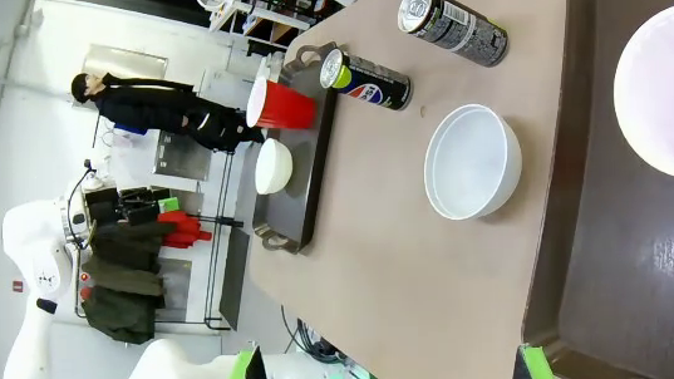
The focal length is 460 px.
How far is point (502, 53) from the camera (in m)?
0.45
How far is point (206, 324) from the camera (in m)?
3.63
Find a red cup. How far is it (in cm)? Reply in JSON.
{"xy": [275, 106], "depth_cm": 76.0}
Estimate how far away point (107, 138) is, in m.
3.12
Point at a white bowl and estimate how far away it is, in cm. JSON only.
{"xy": [473, 158], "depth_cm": 46.9}
